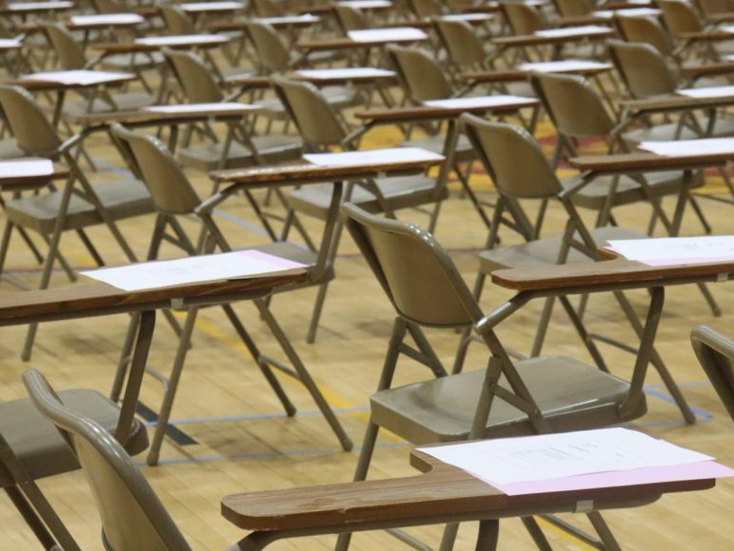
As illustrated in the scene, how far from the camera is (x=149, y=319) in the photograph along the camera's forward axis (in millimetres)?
3521

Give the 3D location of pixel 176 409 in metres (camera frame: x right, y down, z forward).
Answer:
(-0.66, 0.46, 5.36)

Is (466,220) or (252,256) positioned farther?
(466,220)

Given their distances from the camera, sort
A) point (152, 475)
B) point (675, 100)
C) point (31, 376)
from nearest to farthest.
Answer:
point (31, 376) → point (152, 475) → point (675, 100)

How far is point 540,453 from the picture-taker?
7.83 feet

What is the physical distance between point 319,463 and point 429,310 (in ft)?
4.14

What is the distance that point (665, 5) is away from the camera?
10.7 m

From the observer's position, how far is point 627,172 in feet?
15.6

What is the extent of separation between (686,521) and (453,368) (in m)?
1.11

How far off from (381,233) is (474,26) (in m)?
8.68

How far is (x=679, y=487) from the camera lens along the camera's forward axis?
2.23m

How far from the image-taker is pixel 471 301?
136 inches

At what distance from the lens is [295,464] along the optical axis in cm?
477

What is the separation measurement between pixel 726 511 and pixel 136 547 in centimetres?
239

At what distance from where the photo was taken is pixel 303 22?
1024 cm

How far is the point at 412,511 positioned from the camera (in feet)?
6.95

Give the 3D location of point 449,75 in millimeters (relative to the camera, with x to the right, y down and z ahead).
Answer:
(526, -1274, 9812)

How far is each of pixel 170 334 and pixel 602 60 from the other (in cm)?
538

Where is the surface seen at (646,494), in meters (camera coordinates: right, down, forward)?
(0.41, 0.32, 2.21)

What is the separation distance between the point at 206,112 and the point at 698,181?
203 cm

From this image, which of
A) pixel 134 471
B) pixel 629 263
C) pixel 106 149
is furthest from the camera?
pixel 106 149

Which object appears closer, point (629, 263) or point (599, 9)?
point (629, 263)

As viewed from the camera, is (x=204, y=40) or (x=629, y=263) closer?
(x=629, y=263)
